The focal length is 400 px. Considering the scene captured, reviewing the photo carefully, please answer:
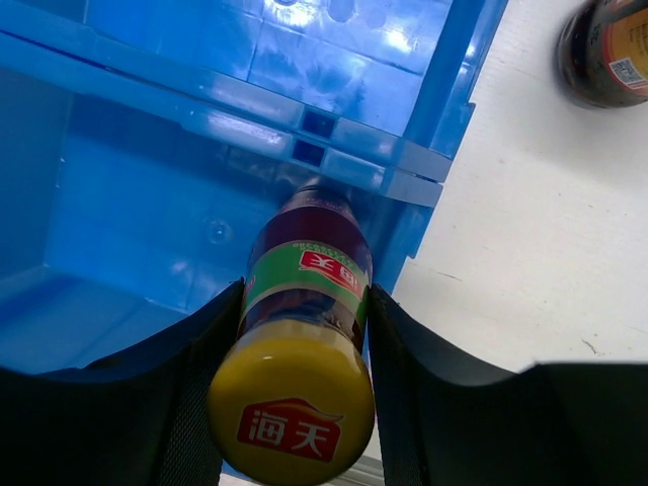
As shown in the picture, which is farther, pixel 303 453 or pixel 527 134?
pixel 527 134

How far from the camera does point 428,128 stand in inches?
8.09

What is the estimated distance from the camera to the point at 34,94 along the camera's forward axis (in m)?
0.216

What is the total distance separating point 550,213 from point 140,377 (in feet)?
0.869

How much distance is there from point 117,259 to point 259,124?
0.602 feet

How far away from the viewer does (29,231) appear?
0.249 m

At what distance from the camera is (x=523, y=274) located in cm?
26.7

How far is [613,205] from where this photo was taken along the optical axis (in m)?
0.254

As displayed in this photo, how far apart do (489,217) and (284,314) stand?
8.16 inches

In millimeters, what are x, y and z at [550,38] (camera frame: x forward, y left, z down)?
(232, -134, -124)

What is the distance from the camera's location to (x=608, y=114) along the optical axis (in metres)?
0.241

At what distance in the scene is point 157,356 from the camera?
81 millimetres

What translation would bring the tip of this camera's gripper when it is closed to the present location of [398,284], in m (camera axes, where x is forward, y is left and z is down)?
(0.122, -0.057, 0.007)

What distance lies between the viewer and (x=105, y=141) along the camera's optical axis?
9.97 inches

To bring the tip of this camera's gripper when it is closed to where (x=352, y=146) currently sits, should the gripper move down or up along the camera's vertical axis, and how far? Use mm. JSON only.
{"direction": "up", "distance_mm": 54}

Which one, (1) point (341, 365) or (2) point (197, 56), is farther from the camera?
(2) point (197, 56)

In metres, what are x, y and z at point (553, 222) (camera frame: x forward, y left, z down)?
(0.258, -0.150, -0.018)

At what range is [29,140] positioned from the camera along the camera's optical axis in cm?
22.4

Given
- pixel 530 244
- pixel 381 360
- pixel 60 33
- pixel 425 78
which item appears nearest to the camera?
pixel 381 360

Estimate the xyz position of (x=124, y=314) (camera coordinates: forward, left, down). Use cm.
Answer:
(25.3, 12.9, 4.2)

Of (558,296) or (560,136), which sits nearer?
(560,136)

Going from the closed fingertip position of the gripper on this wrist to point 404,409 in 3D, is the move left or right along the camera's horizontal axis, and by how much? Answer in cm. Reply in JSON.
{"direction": "right", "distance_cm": 2.3}

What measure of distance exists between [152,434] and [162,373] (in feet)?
0.034

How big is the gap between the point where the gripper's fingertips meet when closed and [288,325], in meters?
0.065

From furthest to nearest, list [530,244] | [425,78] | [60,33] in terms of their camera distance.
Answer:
[530,244]
[425,78]
[60,33]

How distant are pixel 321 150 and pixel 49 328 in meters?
0.186
